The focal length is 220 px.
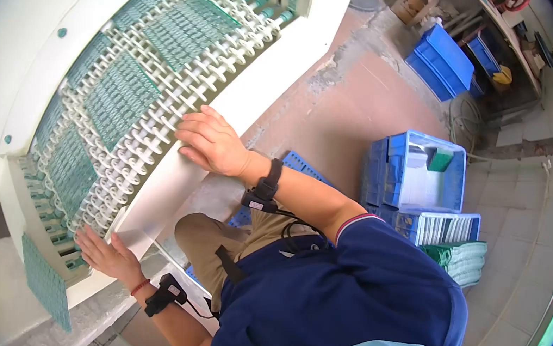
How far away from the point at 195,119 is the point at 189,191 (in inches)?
12.49

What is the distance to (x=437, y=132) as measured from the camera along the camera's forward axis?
4.330ft

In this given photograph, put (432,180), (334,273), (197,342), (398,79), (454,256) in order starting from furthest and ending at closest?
(398,79) > (432,180) > (454,256) > (197,342) > (334,273)

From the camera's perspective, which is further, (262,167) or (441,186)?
(441,186)

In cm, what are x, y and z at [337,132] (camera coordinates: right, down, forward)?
(37.6, -24.7, 128.0)

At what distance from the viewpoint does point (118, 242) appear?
311 mm

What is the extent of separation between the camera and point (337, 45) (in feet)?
4.239

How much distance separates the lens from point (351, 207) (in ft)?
1.162

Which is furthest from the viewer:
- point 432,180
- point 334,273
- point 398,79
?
point 398,79

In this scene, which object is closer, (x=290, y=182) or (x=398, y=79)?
(x=290, y=182)

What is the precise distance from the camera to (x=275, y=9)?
0.354 metres

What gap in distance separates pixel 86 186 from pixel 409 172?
115.5cm

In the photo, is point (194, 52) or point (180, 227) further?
point (180, 227)

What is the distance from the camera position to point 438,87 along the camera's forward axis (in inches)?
46.43

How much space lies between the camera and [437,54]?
993mm

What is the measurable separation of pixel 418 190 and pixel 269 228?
82.1 cm

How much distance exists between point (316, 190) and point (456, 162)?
1.073 m

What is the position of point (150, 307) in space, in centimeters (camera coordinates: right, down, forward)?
(-24.6, 26.7, 31.3)

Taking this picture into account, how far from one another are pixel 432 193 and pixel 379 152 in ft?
1.293

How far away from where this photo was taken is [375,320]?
147mm

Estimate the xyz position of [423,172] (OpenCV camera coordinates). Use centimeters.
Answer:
(76.2, -0.6, 93.0)

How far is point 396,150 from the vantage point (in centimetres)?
87.9

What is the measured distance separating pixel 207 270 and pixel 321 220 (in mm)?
366
